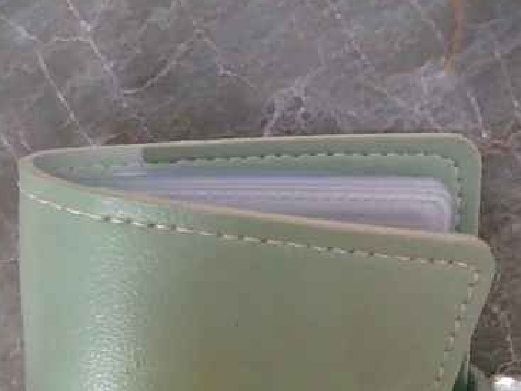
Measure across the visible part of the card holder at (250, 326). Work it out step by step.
True size ≈ 8.2 cm
Edges: (25, 384), (483, 377)
Size in the image = √((483 - 25)² + (384 - 377)²) = 458 px
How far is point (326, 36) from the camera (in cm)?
9.4
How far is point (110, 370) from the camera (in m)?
0.088
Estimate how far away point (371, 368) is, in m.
0.087
